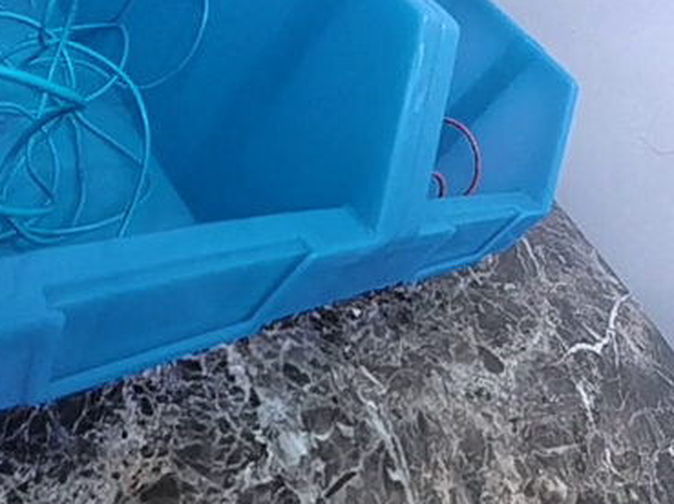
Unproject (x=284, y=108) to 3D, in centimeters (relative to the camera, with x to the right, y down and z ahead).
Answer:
(-1.7, -4.5, 19.5)

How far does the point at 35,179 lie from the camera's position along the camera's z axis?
0.625 ft

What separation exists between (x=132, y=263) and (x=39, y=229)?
7.4 cm

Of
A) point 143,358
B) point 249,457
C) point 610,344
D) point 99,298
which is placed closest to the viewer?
point 99,298

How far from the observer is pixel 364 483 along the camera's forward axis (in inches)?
7.45

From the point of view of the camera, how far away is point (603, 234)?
1.955 ft

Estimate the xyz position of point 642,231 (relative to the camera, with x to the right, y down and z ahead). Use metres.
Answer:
(0.299, -0.026, 0.569)

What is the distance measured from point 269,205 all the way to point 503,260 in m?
0.214

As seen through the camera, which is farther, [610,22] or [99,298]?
[610,22]

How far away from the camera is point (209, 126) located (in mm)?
216

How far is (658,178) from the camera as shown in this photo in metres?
0.554

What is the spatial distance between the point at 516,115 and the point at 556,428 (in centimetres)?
15.6

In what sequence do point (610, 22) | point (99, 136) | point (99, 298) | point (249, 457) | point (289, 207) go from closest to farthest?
1. point (99, 298)
2. point (249, 457)
3. point (289, 207)
4. point (99, 136)
5. point (610, 22)

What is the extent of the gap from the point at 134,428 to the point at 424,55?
12.8cm

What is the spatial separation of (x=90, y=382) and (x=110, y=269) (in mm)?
33

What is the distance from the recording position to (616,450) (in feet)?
0.993

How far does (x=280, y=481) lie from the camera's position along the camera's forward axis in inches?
6.74

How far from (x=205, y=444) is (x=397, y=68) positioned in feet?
0.384

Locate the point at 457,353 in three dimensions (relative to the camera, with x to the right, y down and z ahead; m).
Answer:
(0.054, 0.045, 0.274)

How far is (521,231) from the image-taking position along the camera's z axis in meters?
0.303

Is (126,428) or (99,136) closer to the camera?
(126,428)

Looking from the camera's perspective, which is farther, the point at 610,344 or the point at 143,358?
the point at 610,344

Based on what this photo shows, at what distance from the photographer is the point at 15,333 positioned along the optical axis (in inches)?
3.76
